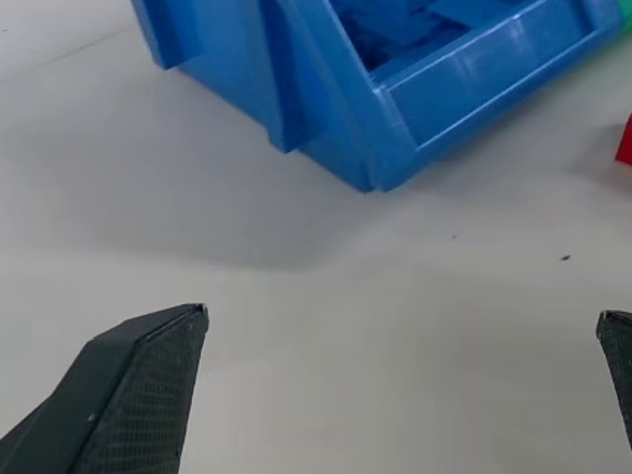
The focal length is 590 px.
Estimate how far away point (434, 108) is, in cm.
18.0
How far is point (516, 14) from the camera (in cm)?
19.4
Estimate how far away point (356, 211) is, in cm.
20.7
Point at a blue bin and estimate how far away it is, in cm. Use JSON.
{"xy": [378, 46], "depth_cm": 24.9}
